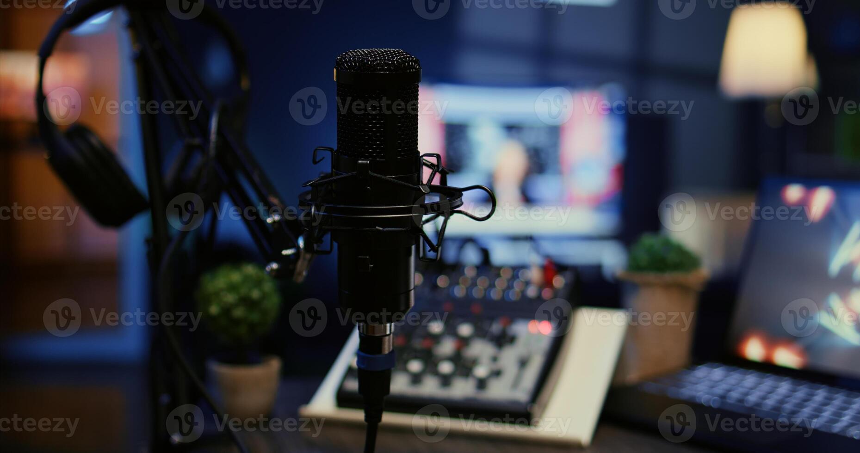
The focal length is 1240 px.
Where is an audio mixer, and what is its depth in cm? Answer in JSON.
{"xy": [475, 340], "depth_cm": 111.6}
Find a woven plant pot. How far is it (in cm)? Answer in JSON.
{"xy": [656, 333], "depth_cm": 117.0}
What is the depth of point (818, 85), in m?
1.556
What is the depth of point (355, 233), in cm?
74.3
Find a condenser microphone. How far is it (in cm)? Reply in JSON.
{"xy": [388, 157], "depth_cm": 74.5}
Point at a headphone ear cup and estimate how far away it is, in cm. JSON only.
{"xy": [95, 177], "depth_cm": 87.8}
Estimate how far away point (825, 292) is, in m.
1.111
